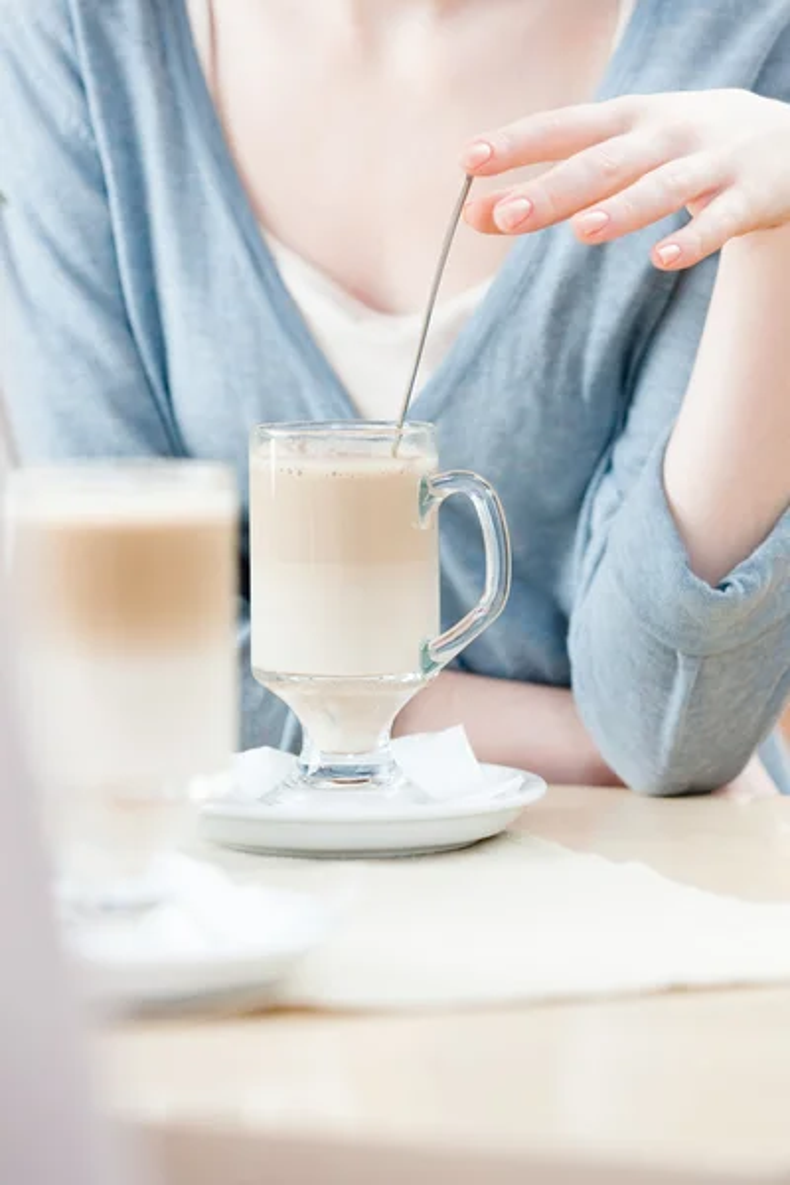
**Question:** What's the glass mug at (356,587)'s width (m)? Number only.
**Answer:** 0.102

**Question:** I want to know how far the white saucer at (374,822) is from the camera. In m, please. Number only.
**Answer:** 0.898

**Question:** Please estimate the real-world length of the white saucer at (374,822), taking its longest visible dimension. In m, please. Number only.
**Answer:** 0.129

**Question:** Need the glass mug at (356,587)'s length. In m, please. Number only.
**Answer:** 0.149

